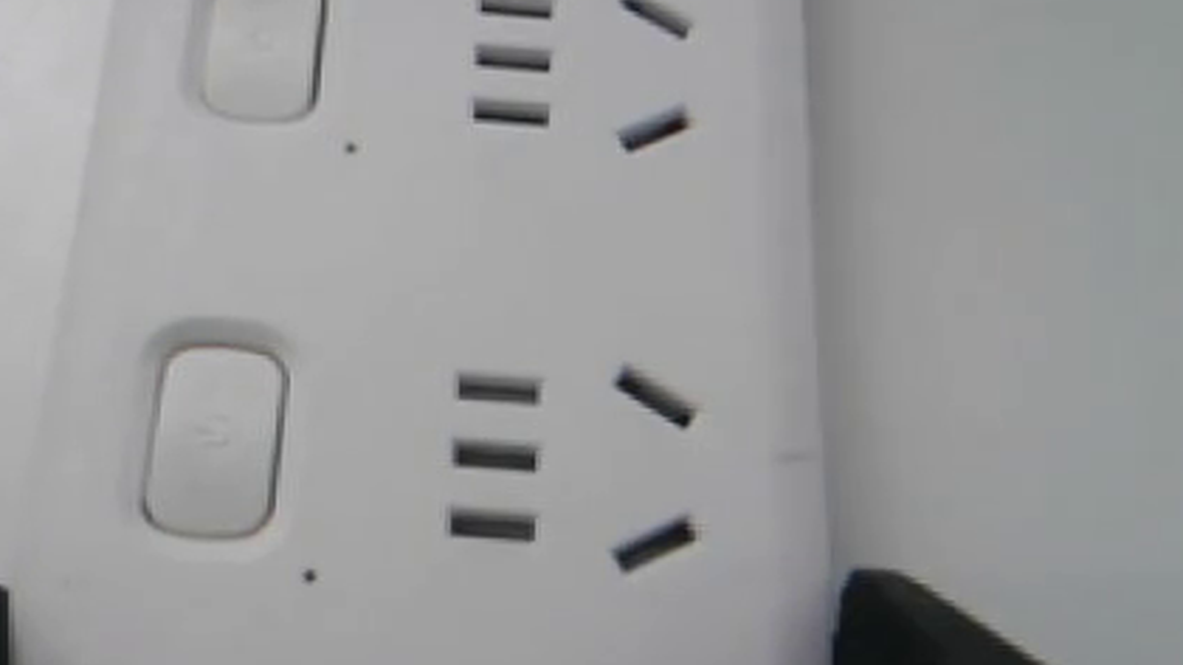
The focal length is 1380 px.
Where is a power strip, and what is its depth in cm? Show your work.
Pixel: (429, 539)
Endpoints: (66, 309), (809, 309)
Span in the image = 809 - 66 = 743 px
Real span ~ 6.1 cm
Distance = focal length * real span / span in the image = 1380 * 6.1 / 743 = 11.3 cm
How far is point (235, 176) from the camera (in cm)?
11.6
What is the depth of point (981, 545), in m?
0.150
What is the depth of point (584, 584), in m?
0.104
